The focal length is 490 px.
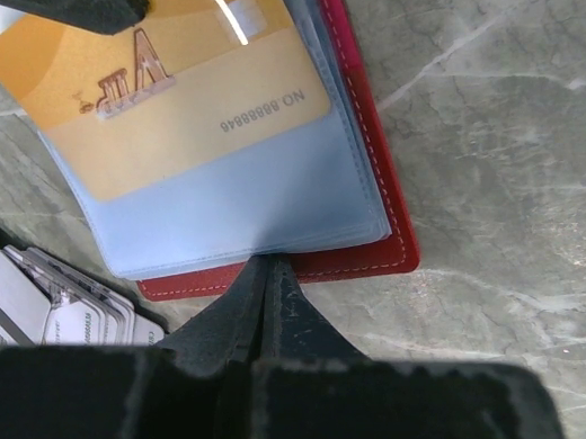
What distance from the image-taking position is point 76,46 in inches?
4.85

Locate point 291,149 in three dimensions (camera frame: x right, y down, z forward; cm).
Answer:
(0.0, -1.8, 12.2)

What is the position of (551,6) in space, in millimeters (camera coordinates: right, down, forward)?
(53, -44, 97)

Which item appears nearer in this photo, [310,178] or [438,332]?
[310,178]

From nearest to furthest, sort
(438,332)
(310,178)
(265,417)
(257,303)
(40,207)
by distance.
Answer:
(265,417) < (257,303) < (310,178) < (438,332) < (40,207)

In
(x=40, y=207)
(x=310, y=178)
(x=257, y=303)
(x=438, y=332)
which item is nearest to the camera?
(x=257, y=303)

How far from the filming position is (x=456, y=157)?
11.9cm

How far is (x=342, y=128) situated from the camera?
11.7cm

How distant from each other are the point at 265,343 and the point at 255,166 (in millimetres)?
57

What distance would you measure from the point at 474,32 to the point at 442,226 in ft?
0.16

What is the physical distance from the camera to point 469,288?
0.14 meters

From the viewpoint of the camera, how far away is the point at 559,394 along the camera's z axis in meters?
0.14

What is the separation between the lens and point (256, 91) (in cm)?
11.7

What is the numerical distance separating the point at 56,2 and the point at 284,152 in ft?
0.20

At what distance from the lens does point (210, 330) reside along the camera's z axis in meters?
0.09

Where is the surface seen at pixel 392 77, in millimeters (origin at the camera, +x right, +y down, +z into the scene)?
(24, -34, 116)

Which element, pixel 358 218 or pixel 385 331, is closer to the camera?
pixel 358 218

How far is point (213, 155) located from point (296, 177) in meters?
0.02

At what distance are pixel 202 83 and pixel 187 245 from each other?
50mm

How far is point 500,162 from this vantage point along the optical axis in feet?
0.38

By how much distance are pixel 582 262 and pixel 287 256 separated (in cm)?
7.6

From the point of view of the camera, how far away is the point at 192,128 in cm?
12.7

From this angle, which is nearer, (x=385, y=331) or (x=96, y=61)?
(x=96, y=61)
